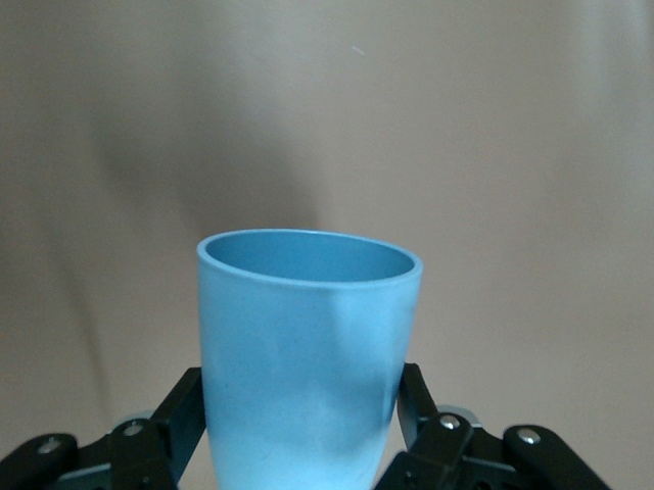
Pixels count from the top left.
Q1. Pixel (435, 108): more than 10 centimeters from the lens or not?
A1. yes

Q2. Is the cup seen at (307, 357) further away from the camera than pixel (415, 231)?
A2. no

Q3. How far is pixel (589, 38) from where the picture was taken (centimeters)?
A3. 29.9 centimeters

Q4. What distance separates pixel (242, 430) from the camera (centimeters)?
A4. 12.2 centimeters

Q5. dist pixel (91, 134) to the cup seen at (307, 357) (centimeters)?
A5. 26.2 centimeters

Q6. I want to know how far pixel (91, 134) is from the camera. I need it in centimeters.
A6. 28.1 centimeters

